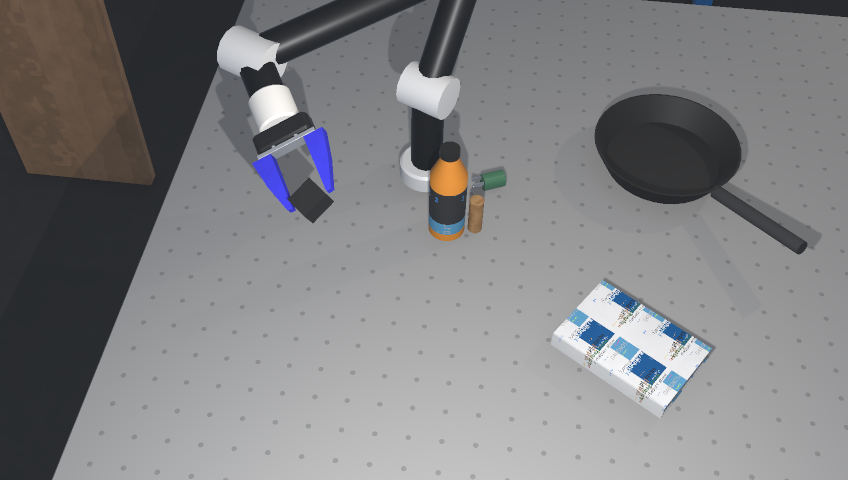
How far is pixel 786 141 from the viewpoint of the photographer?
1.62m

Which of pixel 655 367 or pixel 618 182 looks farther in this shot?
pixel 618 182

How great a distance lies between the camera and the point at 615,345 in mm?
1309

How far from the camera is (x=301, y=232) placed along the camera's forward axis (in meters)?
1.47

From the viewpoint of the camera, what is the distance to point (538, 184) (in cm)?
154.4

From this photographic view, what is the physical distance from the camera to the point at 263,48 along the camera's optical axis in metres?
1.28

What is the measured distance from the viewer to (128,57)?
3.12 meters

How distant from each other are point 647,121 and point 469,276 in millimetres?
467

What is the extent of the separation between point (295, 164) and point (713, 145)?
2.320ft

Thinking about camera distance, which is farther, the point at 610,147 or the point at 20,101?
the point at 20,101

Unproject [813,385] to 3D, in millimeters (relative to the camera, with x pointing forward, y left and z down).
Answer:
(1306, -542, 202)

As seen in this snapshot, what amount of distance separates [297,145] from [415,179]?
286 mm

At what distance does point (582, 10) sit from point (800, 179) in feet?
1.81

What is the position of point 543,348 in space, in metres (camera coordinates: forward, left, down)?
(1.339, -0.170, 0.155)

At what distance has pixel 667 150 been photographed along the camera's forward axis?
1.59 meters

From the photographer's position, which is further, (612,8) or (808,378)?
(612,8)

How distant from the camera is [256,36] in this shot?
1.30m
